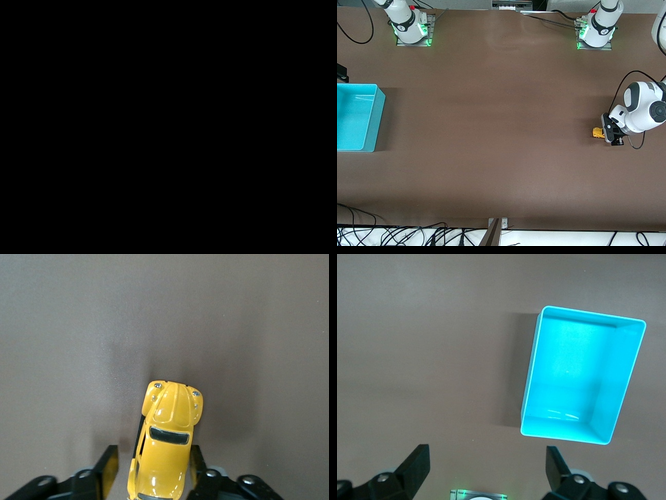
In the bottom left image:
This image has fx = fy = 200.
**What's the distance from my viewpoint to the spot at pixel (227, 280)?**
17.1 centimeters

**Do you think the spot at pixel (218, 372) or the yellow beetle car at (167, 444) is closer to the camera?**
the yellow beetle car at (167, 444)

**what depth is the spot at pixel (40, 300) at**
16.2 centimeters

**Let me know the depth of the spot at pixel (11, 394).**
16.4 centimeters

**Along the viewing direction, how far away is the spot at pixel (251, 395)?**
17.7 centimeters

**Give me the depth of the spot at pixel (151, 393).**
14.9 centimeters

**What's the depth to the spot at pixel (285, 366)?**
17.7 centimeters

